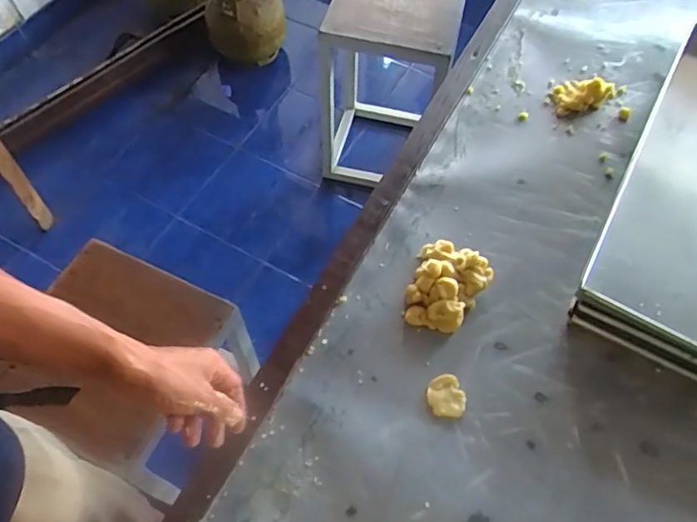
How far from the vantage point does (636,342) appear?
641 millimetres

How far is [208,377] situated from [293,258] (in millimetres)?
1028

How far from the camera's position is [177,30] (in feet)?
5.853

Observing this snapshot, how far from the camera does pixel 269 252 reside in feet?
5.013

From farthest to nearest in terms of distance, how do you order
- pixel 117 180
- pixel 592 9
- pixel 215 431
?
1. pixel 117 180
2. pixel 592 9
3. pixel 215 431

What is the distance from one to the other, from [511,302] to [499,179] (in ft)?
0.616

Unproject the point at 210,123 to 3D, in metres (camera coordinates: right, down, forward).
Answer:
(-0.423, -0.420, 1.712)

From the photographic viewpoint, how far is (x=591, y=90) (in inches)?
32.69

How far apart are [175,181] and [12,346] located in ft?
4.282

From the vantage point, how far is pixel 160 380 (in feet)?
1.495

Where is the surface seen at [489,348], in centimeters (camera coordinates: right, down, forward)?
(16.7, 10.4, 66.2)

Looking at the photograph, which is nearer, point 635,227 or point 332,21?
point 635,227

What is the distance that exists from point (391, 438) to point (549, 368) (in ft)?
0.666

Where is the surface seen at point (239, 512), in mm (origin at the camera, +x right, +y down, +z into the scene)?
(-111, 258, 575)

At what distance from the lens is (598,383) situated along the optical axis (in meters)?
0.644

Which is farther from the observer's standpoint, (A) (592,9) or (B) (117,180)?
(B) (117,180)

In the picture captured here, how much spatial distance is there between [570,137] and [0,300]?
739 mm

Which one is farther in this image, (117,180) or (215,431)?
(117,180)

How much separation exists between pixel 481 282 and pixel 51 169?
1.409 m

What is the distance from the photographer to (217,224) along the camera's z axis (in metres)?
1.545

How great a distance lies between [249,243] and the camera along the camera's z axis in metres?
1.534

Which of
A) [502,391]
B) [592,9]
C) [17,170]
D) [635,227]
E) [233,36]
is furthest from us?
[233,36]

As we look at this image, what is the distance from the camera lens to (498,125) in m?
0.839
